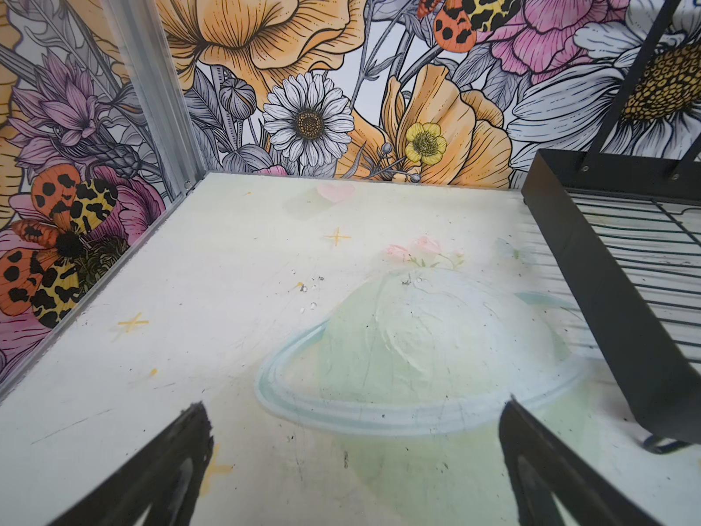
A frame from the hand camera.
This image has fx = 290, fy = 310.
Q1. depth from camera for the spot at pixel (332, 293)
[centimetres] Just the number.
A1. 27.1

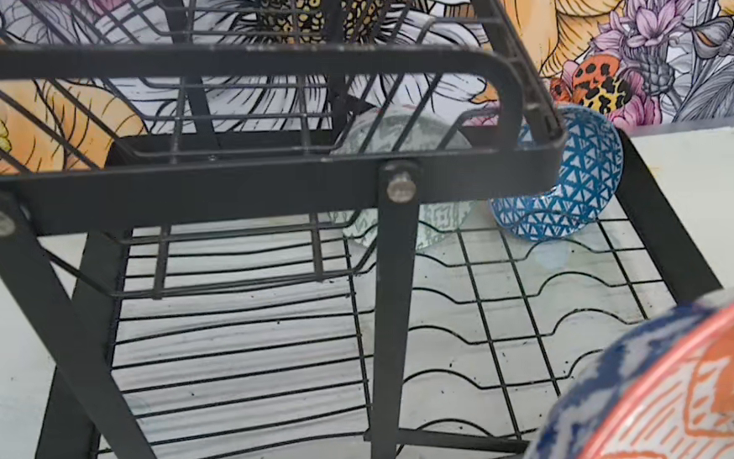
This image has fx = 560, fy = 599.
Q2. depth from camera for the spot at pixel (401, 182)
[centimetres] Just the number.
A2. 16.4

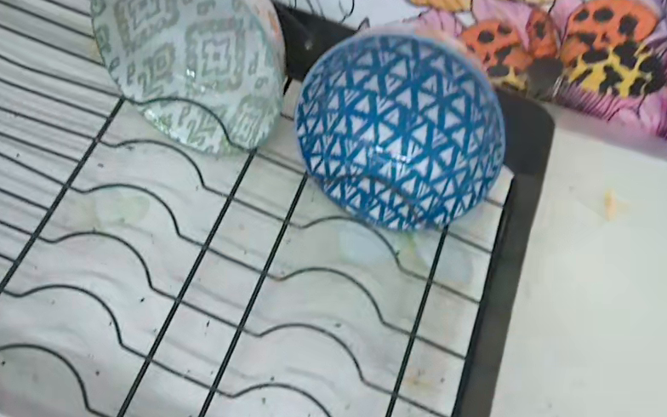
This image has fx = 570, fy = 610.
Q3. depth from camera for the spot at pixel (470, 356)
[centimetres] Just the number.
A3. 31.1

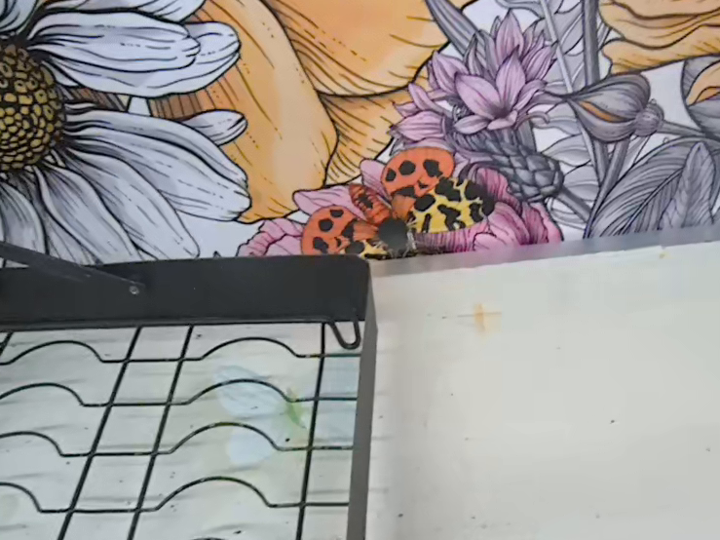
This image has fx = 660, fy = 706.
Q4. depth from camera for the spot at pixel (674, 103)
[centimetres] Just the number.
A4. 48.2

